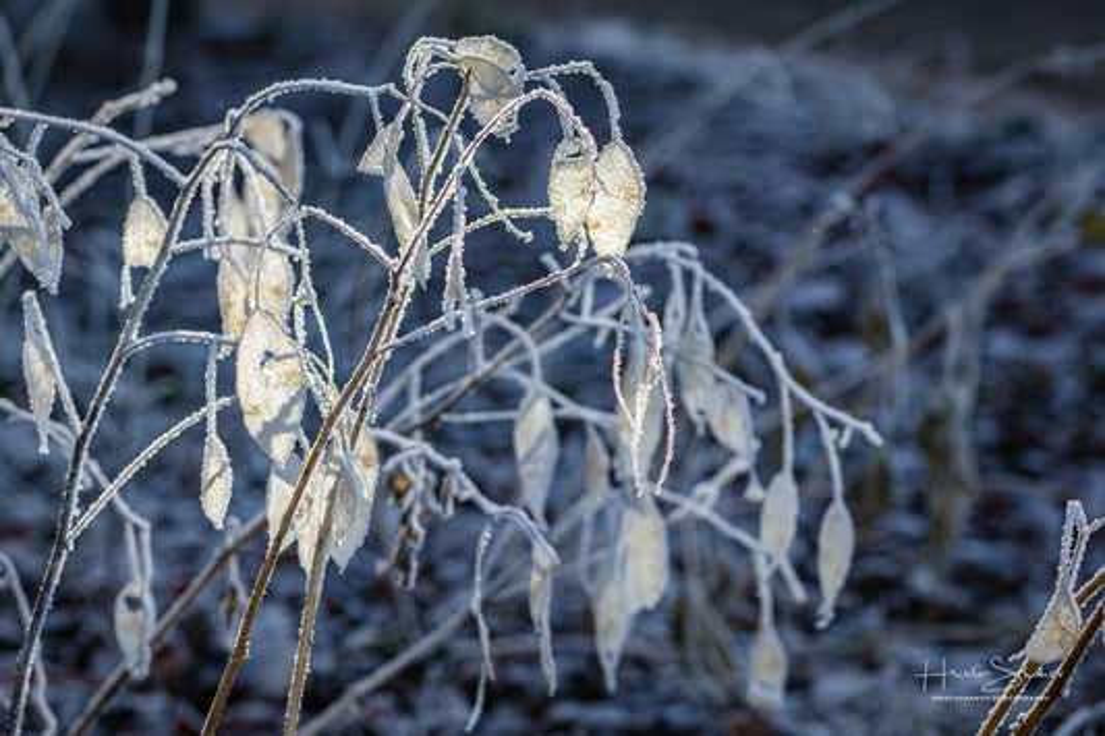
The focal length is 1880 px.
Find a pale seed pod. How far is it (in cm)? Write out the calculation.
Location: (38, 368)
Opposite edges: (32, 293), (46, 453)
Apparent size = sqrt((46 - 32)^2 + (453 - 293)^2) = 161 px
Physical size: about 4.8 cm
Distance from the camera = focal length * physical size / apparent size = 1880 * 4.8 / 161 = 56.0 cm
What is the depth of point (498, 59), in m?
0.526
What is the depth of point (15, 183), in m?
0.529
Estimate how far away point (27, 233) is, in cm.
53.7
